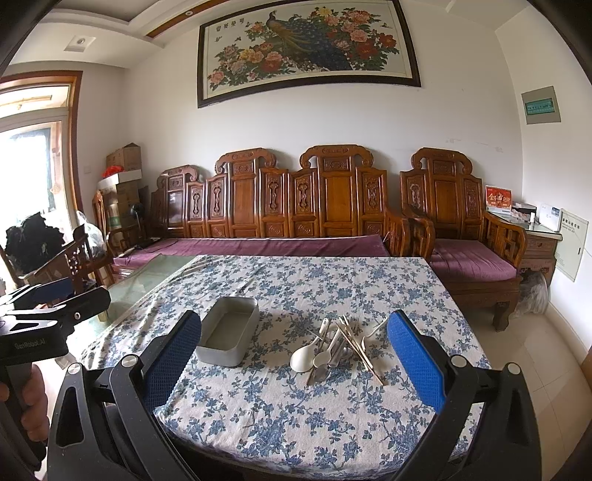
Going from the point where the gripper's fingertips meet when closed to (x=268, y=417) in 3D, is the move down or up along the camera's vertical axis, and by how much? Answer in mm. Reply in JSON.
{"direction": "down", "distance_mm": 259}

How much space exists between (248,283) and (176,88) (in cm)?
203.4

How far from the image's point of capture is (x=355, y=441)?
10.22 inches

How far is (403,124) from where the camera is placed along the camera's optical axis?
1323 mm

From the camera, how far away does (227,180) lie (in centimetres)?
169.6

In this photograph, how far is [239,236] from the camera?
173.3cm

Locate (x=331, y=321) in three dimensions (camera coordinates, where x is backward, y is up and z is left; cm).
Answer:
(-57.0, -18.8, -9.6)

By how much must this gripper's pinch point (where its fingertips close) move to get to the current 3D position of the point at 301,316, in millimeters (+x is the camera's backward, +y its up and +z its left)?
(-472, -146, -18)

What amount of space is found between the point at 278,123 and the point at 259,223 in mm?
783

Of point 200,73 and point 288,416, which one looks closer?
point 288,416

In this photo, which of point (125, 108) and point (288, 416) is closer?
point (288, 416)

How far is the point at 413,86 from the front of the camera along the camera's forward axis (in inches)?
46.28

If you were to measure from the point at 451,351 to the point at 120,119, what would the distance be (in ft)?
10.717

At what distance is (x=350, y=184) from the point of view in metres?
1.496

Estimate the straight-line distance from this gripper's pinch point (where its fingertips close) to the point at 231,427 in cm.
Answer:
33.9

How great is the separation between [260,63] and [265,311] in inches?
70.86

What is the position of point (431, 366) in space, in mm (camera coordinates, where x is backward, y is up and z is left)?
(-68, -45, -53)

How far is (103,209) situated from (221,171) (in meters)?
1.191

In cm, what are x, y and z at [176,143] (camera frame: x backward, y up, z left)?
(-172.9, 97.9, 108.5)

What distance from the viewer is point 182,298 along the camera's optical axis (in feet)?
2.345

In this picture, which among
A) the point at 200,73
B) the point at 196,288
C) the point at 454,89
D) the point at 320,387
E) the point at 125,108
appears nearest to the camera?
the point at 320,387

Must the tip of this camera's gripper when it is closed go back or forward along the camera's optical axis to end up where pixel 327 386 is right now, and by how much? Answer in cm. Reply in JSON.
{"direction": "forward", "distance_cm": 25.2}

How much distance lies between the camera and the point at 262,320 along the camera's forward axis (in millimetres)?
598

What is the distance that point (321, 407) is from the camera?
33.6 centimetres

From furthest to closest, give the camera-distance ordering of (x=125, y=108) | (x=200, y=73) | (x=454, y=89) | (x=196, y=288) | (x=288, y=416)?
(x=125, y=108), (x=200, y=73), (x=454, y=89), (x=196, y=288), (x=288, y=416)

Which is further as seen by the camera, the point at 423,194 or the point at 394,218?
the point at 423,194

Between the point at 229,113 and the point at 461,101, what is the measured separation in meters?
1.862
